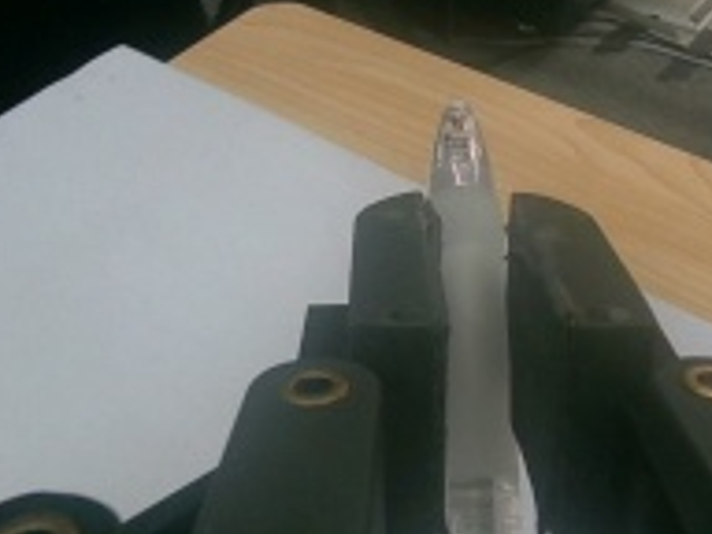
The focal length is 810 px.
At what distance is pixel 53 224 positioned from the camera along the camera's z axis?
0.34 m

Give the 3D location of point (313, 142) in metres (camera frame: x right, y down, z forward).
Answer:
(-0.018, -0.054, 0.356)

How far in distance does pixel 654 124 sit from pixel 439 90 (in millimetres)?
1095

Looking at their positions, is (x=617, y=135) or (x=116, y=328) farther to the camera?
(x=617, y=135)

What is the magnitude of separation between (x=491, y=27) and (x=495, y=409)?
147.0 cm

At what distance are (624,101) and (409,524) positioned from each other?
57.65 inches

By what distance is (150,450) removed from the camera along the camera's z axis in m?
0.26

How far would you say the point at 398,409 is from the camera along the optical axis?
0.08 meters

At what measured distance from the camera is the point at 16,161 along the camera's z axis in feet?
1.20

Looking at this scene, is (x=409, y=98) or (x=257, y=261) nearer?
(x=257, y=261)

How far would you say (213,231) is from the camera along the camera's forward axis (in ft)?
1.07

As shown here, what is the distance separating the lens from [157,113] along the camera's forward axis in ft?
1.25

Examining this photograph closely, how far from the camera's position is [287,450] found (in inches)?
2.60

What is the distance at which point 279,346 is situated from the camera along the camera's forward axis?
28.4cm

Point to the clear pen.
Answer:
(469, 365)

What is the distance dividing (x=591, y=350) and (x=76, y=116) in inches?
13.93

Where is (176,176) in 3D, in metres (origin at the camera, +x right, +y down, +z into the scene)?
(-0.076, -0.039, 0.351)

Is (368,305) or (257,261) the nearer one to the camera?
(368,305)
